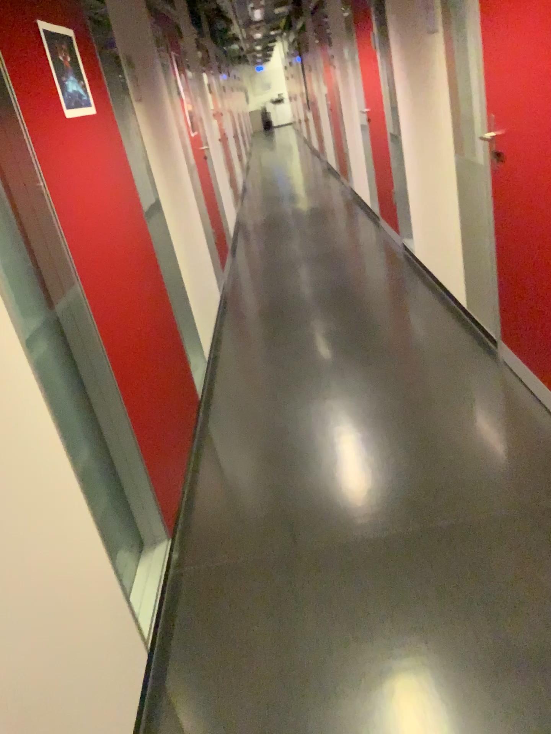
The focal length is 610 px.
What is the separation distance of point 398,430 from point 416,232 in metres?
1.94

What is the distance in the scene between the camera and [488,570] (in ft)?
5.98

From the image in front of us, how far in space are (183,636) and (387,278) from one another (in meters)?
3.25

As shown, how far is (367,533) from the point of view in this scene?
2.07 meters

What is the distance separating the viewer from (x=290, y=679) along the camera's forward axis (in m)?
1.62

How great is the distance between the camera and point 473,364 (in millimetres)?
3018

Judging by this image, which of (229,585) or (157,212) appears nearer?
(229,585)

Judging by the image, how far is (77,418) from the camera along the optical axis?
5.66ft

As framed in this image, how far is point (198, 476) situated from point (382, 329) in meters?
1.56

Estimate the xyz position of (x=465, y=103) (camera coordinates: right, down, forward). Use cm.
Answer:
(80, -107, 257)

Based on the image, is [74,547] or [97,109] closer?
[74,547]

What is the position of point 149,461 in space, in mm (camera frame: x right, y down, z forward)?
(-439, 361, 2160)

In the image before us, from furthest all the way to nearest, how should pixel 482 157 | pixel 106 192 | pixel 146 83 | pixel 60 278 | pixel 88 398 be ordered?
pixel 146 83
pixel 482 157
pixel 106 192
pixel 88 398
pixel 60 278

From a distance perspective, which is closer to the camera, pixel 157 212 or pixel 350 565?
pixel 350 565

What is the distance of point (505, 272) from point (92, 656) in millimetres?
2099

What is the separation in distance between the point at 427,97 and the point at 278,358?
160 cm

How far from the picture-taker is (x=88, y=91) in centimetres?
225

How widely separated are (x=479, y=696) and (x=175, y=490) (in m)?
1.29

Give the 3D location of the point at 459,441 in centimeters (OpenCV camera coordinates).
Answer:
(74, 33, 244)

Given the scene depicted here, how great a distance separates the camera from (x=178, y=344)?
2.99m

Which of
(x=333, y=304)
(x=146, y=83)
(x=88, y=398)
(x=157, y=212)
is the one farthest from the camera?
(x=333, y=304)

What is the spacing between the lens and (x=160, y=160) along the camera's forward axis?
3.55 m

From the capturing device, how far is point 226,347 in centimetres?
387
